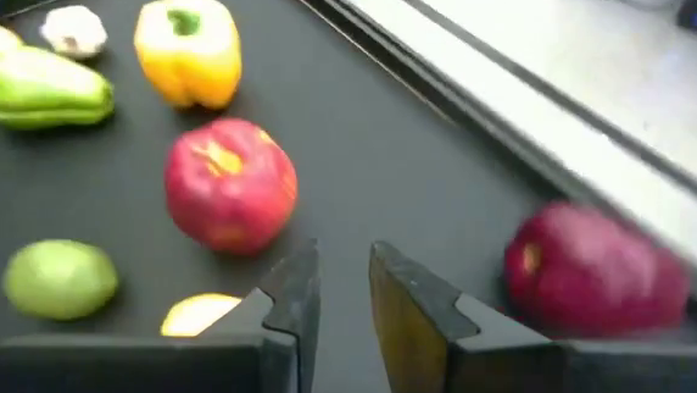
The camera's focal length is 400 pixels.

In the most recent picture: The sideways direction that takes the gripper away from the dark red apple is left.
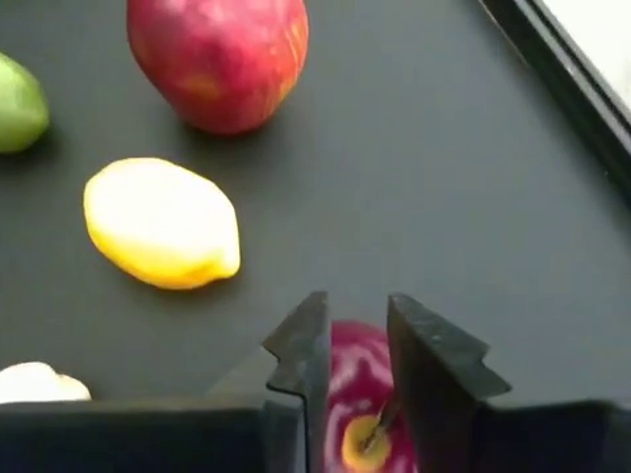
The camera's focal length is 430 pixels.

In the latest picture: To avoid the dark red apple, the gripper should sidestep right.
